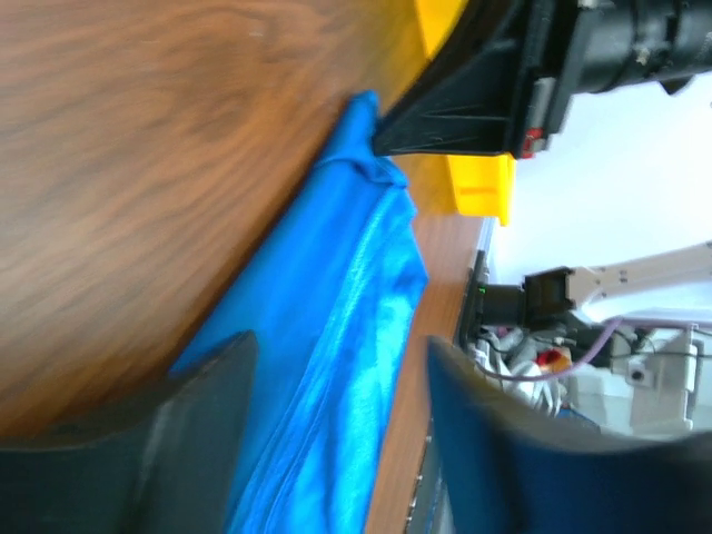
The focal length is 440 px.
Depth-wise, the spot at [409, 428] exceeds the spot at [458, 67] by 15 centimeters.
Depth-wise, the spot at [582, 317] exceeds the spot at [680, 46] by 32 centimeters.
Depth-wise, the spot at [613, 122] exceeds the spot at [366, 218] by 44 centimeters.
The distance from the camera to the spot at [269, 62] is 18 centimeters.
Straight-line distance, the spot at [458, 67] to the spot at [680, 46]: 12 centimeters.
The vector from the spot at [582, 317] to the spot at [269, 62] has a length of 51 centimeters.
